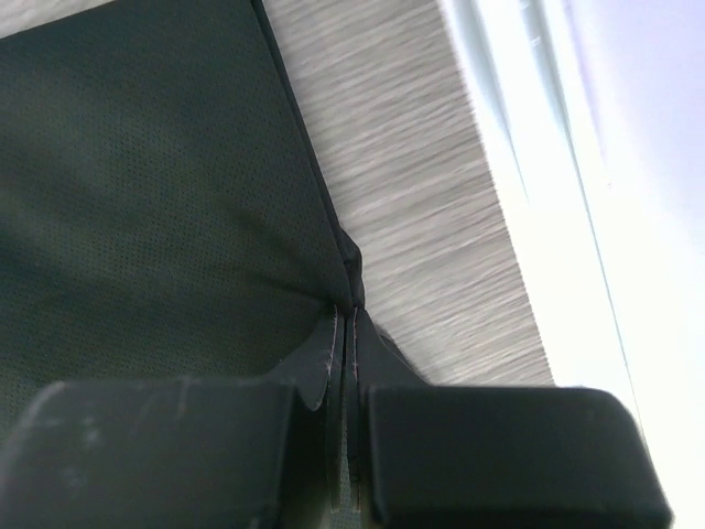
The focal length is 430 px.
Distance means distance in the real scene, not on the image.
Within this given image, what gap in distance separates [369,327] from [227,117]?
0.081 meters

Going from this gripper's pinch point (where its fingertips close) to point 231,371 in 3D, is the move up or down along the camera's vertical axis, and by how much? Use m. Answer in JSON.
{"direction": "down", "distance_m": 0.021}

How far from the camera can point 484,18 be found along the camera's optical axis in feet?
0.456

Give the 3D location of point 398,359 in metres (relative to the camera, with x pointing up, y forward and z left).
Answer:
(-0.021, 0.095, -0.010)

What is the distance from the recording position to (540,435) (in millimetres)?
32

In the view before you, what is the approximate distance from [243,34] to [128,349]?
0.368ft

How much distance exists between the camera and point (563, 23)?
0.454 ft

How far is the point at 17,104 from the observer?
13.0 centimetres

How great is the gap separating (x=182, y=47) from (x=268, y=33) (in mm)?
27

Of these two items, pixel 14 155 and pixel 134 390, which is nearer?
pixel 134 390

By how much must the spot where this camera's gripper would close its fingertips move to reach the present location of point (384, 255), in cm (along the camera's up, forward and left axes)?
(2.1, 0.8, -1.4)

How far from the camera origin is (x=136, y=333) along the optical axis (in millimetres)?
150

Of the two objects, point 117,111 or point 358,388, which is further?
point 117,111

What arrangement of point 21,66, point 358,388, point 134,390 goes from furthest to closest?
point 21,66 > point 358,388 > point 134,390

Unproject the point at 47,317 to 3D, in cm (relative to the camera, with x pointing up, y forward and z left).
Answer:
(-1.8, 14.3, 10.3)

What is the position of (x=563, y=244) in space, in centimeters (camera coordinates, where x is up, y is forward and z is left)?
(0.7, 16.1, -7.8)

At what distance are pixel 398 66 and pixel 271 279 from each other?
8.3 cm

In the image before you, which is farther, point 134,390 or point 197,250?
point 197,250

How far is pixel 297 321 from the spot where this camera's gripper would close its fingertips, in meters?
0.019

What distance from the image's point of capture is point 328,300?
0.155 meters

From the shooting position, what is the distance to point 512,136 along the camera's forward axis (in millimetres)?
150

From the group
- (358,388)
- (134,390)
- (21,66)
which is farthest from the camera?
(21,66)

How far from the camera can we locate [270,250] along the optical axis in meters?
0.149

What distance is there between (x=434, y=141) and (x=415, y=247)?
0.123 ft

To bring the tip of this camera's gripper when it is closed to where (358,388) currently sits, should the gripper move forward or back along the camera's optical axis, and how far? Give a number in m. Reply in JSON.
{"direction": "back", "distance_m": 0.071}

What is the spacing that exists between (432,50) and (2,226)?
149 millimetres

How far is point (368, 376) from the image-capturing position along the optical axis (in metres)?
0.085
